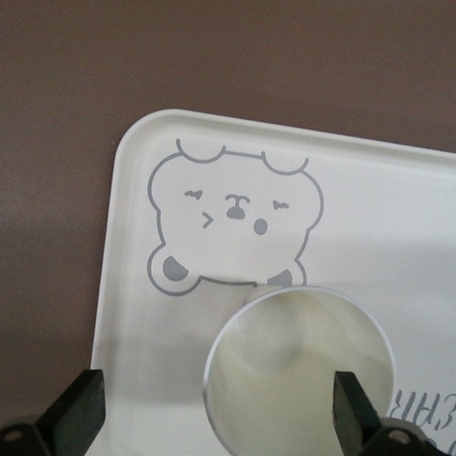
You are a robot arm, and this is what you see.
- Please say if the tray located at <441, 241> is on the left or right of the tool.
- Right
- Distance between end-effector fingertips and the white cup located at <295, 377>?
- About 2.7 in
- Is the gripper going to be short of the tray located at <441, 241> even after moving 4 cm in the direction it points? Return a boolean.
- True
